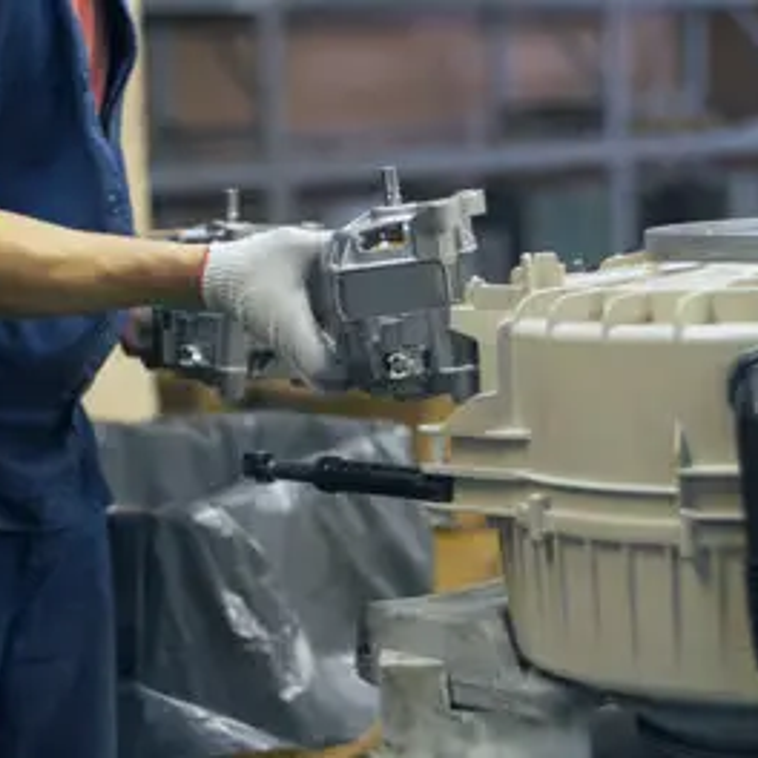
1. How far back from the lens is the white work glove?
2.78 metres
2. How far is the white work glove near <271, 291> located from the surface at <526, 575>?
0.37 metres
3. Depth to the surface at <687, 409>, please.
2.51 metres
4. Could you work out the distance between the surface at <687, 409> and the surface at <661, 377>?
0.03 metres
